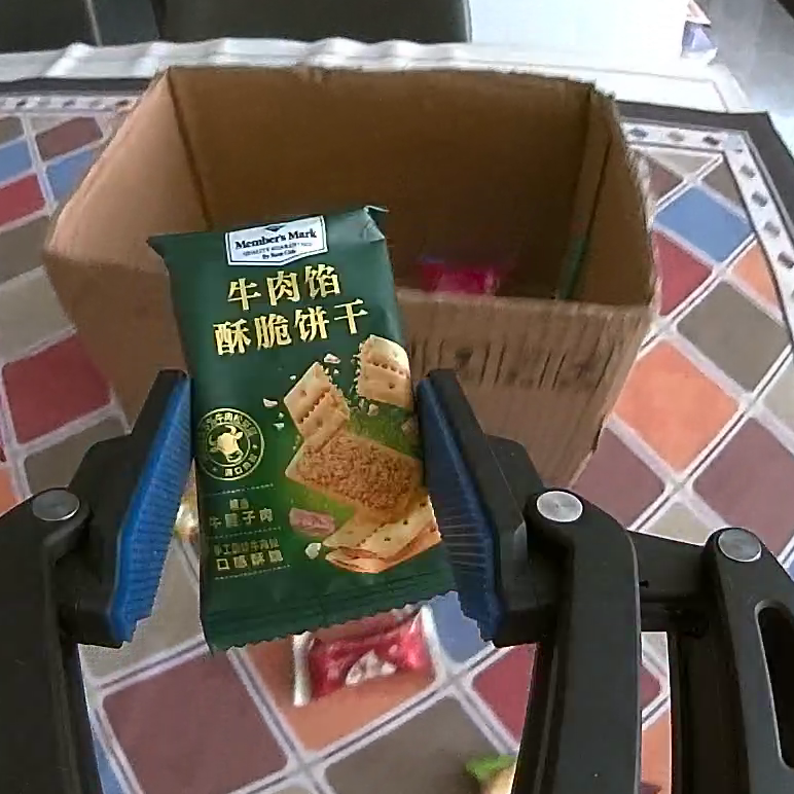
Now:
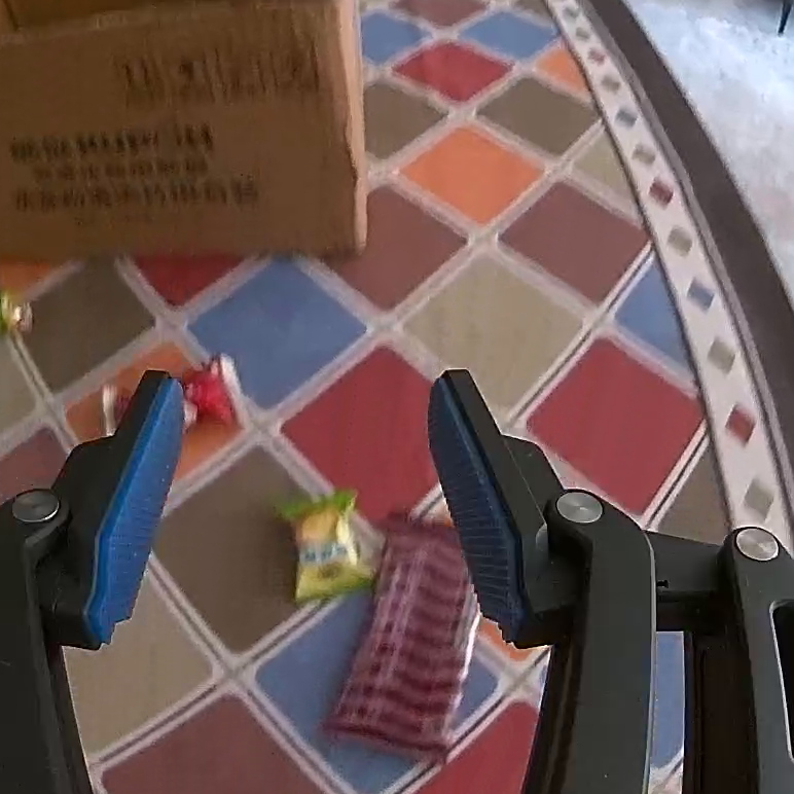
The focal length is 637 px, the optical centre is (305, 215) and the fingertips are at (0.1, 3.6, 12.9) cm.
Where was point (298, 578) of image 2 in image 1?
out of view
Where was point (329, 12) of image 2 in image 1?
[645, 320]
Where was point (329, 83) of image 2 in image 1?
[610, 382]
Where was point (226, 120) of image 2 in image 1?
[487, 400]
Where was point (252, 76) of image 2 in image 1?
[534, 372]
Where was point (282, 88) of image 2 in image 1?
[560, 384]
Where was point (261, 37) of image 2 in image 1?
[562, 342]
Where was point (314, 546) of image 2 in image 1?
out of view
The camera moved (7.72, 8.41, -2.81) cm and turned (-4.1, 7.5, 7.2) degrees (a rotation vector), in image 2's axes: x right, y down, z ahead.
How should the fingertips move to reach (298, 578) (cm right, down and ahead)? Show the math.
Same point in image 1: out of view, so can't triangulate
Depth ~ 20.7 cm
Right of the camera ~ -0.3 cm
Down from the camera ~ 13.4 cm
Offset = (right, down, depth) - fingertips = (-0.3, 13.4, 20.7) - (0.1, 3.6, 12.9) = (-0.4, 9.8, 7.8) cm
Would closing now pinch that exact spot? no
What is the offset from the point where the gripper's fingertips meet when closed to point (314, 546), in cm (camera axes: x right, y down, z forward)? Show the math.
Same point in image 1: out of view, so can't triangulate
Depth ~ 21.1 cm
Right of the camera ~ 0.3 cm
Down from the camera ~ 12.2 cm
Offset = (right, down, depth) - fingertips = (0.3, 12.2, 21.1) - (0.1, 3.6, 12.9) = (0.2, 8.6, 8.2) cm
Would closing now pinch that exact spot? no
